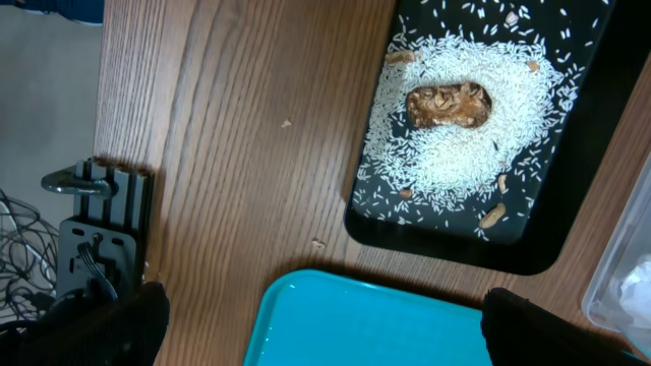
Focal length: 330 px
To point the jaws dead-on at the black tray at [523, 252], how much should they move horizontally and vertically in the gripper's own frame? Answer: 0.184 m right and 0.120 m down
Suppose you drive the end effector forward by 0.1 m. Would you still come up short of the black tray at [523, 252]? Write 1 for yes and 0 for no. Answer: 1
